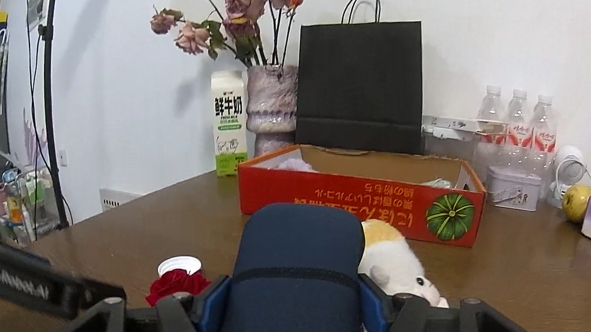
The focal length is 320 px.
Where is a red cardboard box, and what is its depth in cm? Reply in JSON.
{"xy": [373, 185], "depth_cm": 35.7}
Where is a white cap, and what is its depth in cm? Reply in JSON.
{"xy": [178, 261], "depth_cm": 27.9}
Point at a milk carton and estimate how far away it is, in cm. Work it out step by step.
Location: (227, 84)
Edges: (213, 123), (246, 122)
Size in the image = sqrt((246 - 213)**2 + (123 - 122)**2) = 33 px
Real size ~ 7.0 cm
Depth = focal length * real size / size in the image = 320 * 7.0 / 33 = 67.9 cm
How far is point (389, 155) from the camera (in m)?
0.55
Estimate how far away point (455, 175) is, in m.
0.51
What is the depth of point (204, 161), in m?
0.90
